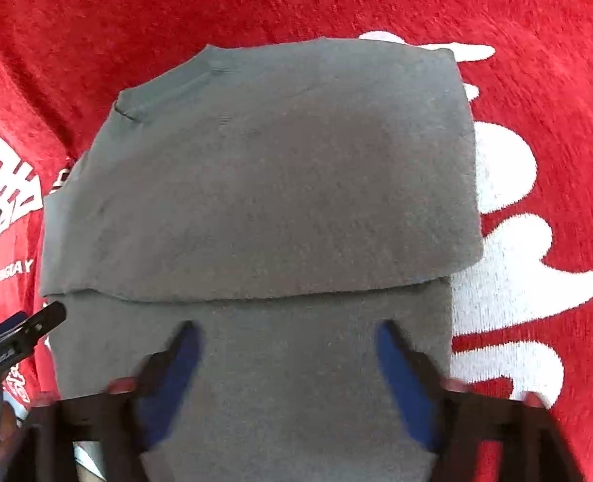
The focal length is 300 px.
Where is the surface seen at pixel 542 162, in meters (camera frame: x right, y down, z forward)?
(0.163, -0.052, 0.143)

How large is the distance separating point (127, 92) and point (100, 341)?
0.27 meters

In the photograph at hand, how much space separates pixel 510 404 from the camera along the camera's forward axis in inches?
2.48

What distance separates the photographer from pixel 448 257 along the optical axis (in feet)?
0.47

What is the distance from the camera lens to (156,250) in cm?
23.2

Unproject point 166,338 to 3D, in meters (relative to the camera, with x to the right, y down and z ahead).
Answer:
(-0.098, 0.074, 0.204)

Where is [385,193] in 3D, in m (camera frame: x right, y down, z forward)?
(0.052, -0.028, 0.168)

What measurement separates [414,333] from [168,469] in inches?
8.67

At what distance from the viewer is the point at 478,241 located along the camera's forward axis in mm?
139

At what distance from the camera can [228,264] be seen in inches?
7.95

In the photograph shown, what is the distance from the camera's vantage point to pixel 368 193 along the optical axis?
0.17m

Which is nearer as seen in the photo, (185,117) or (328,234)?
(328,234)

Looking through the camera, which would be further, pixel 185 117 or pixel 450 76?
pixel 185 117

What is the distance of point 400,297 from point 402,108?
120mm

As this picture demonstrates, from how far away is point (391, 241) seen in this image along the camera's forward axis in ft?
0.53

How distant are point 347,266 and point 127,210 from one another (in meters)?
0.22

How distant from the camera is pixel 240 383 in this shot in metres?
0.17

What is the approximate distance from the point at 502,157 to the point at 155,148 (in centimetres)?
29.8

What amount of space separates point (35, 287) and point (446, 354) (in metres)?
0.55

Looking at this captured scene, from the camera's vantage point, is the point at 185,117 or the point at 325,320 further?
the point at 185,117

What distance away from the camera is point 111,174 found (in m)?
0.28
